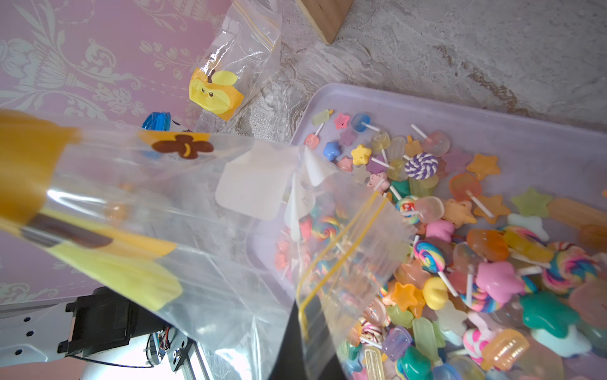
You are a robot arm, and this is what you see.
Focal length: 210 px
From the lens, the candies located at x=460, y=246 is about 16.1 cm away.
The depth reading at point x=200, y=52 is 56.0 cm.
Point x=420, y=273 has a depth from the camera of 17.4 cm.
